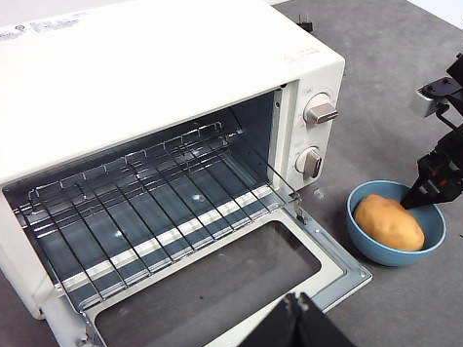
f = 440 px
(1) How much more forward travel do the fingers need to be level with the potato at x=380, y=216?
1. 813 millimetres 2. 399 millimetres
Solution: 2
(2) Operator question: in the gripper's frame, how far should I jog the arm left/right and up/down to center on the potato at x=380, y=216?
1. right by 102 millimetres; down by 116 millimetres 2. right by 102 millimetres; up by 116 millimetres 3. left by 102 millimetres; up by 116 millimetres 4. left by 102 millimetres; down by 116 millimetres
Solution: 1
